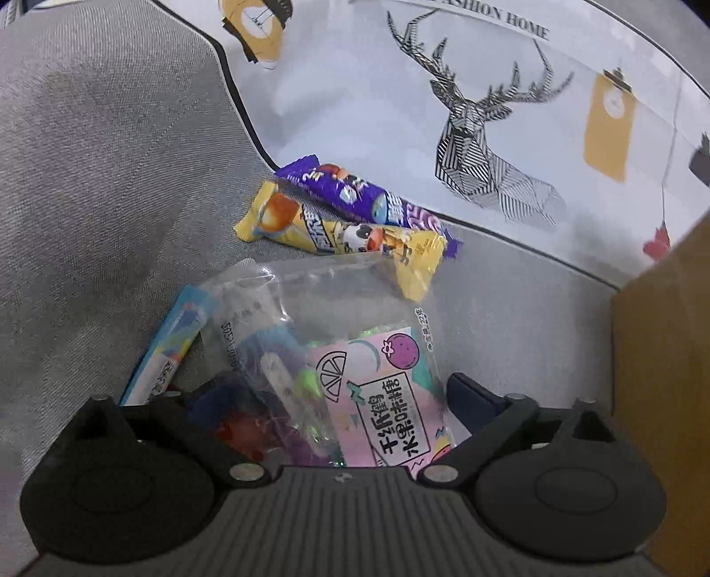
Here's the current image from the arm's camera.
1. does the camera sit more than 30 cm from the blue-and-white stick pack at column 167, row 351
no
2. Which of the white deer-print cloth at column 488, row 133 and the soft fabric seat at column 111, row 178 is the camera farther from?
white deer-print cloth
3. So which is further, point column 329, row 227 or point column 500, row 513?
point column 329, row 227
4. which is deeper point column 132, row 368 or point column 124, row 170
point column 132, row 368
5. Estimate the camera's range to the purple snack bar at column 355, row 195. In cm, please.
19.0
